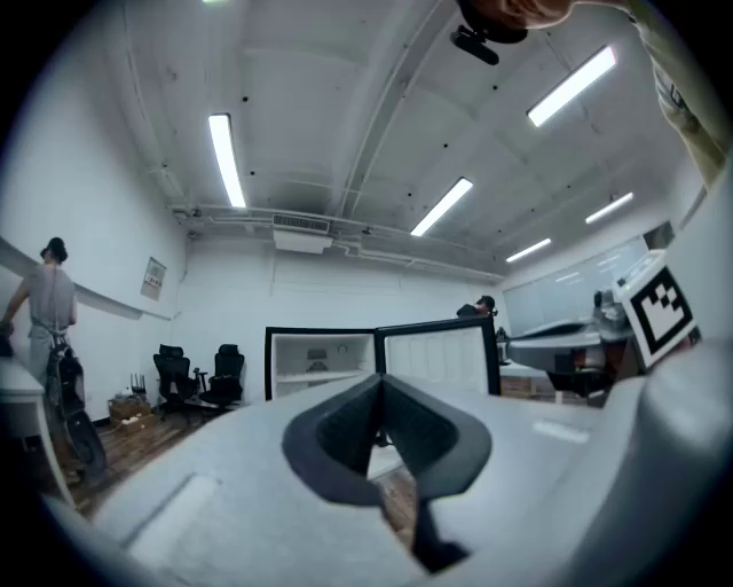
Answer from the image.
Prompt: What is the distance between the camera and the spot at (293,251)? Report lengths in m.
Response: 3.34 metres.

Prompt: Checking: how far is the fridge located at (322,361) from my camera right now? Report lengths in m.
Response: 0.77 metres.

Prompt: Please estimate how far the spot at (236,264) lies from the fridge located at (322,361). Report lengths in m.
Response: 3.24 metres.

Prompt: Estimate depth: the spot at (386,415). Report lengths in m.
Response: 0.10 metres.

Prompt: What's the depth to the spot at (418,432)? Report lengths in m.
Response: 0.07 metres.

Prompt: Distance of the spot at (397,341) from the lens? Report lengths in m.
Response: 0.62 metres.

Prompt: Say whether the spot at (430,253) sits closer to the lens than the spot at (310,180) does. Yes or no?
Response: No.

